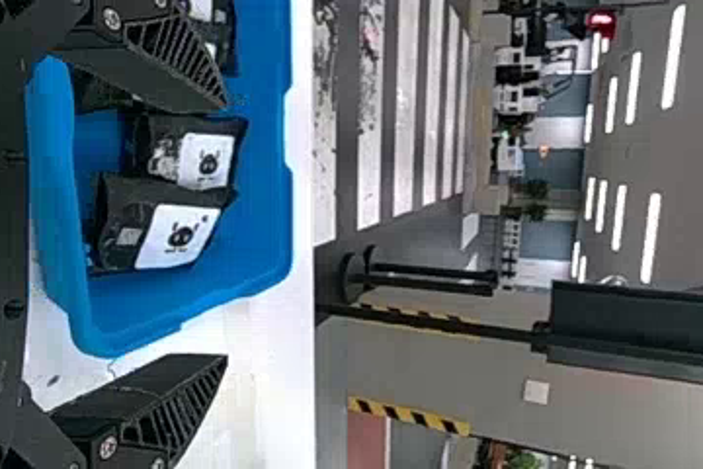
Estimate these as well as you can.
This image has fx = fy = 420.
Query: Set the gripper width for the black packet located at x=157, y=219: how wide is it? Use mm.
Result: 98 millimeters
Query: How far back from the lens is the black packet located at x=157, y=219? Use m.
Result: 0.324 meters
